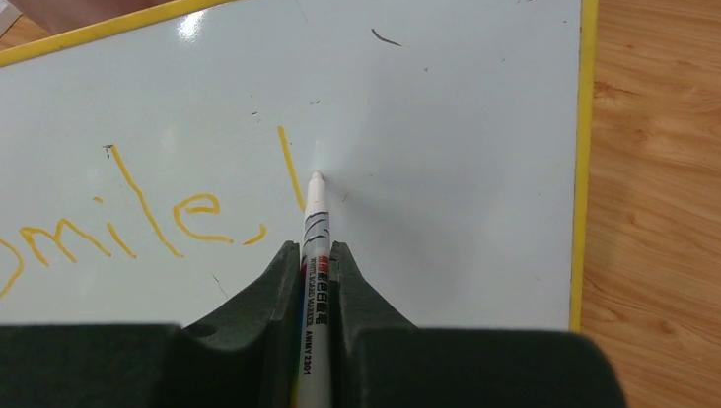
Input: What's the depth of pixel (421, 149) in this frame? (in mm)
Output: 187 millimeters
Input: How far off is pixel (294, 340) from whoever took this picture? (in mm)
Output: 102 millimeters
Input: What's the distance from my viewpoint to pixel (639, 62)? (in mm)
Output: 391 millimeters
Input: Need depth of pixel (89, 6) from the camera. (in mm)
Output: 358 millimeters
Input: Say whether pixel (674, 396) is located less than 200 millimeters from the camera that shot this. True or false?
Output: false
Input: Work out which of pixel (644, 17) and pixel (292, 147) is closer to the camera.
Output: pixel (292, 147)
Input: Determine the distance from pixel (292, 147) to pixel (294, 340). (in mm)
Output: 101 millimeters
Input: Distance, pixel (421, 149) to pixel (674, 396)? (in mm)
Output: 265 millimeters
